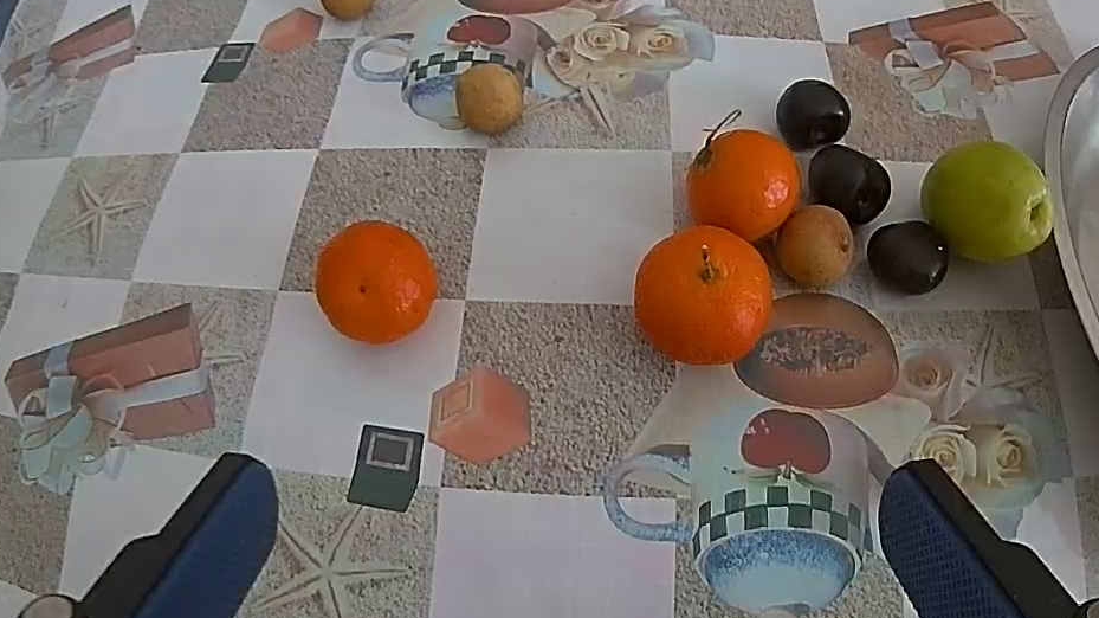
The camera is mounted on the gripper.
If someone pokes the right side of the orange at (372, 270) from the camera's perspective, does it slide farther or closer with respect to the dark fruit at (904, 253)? farther
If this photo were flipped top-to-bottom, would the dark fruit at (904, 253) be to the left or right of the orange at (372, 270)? right
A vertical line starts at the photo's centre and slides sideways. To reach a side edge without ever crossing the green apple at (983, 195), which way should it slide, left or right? left
